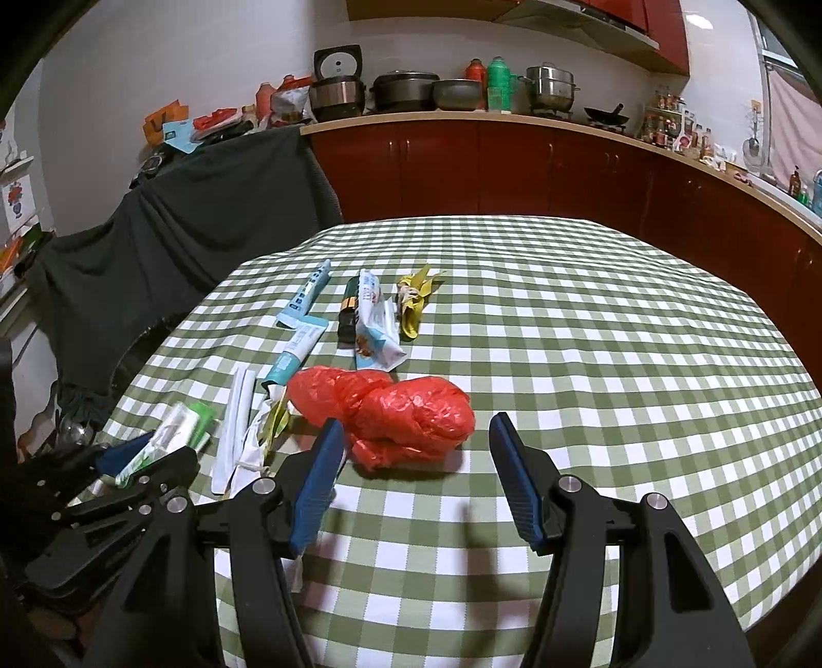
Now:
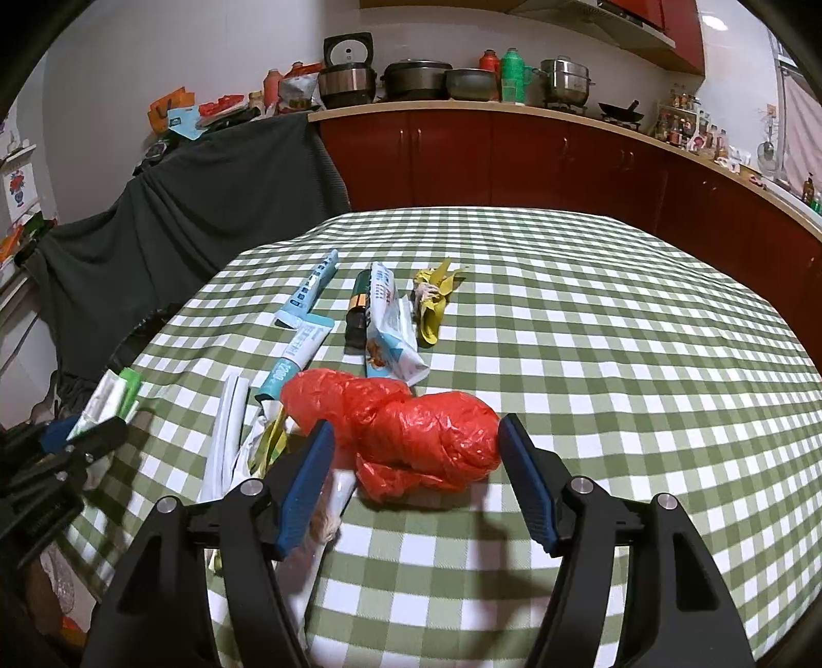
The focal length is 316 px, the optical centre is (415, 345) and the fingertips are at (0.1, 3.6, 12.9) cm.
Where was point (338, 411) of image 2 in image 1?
[332, 400]
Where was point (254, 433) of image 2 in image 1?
[261, 412]
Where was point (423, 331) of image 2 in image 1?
[405, 327]
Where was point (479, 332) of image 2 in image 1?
[454, 327]
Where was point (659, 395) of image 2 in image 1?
[620, 377]
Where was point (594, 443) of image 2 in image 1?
[555, 419]
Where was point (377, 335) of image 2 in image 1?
[364, 330]
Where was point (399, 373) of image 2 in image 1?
[382, 361]
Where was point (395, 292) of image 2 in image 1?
[380, 295]
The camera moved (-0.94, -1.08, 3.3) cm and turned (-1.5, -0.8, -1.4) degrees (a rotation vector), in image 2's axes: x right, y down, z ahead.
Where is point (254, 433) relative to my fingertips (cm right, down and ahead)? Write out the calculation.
Match in image 1: (261, 412)
Lens distortion: too large to triangulate
Depth by eye ~ 14.0 cm
Right of the camera ~ -8.1 cm
Down from the camera ~ 4.4 cm
Offset = (right, down, depth) - fingertips = (-8.1, 4.4, 14.0) - (0.1, 3.6, 12.9) = (-8.2, 0.8, 1.1) cm
Between the fingers? no
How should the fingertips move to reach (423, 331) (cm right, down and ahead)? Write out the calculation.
Match in image 1: (405, 327)
Lens distortion: small
With the camera's turn undone = (405, 327) rotated by (1.5, 0.8, 1.4) degrees = (410, 319)
Shift in x = 410 - 423 = -13 px
Pixels from centre = 410 - 415 = -5 px
Depth = (focal length * move right - pixels from centre * move ahead) / shift = (316 * (-0.94) - (-5) * 3.3) / (-13) = (-297.04 - (-16.5)) / (-13) = -280.54 / (-13) = 21.6 cm
Right of the camera = (x - centre x) * depth / focal length = (423 - 415) * 21.6 / 316 = 0.5 cm
Down from the camera = (y - centre y) * depth / focal length = (331 - 345) * 21.6 / 316 = -1.0 cm
Offset = (right, down, depth) - fingertips = (0.5, -1.0, 21.6) - (0.1, 3.6, 12.9) = (0.4, -4.6, 8.7) cm
Between the fingers? no
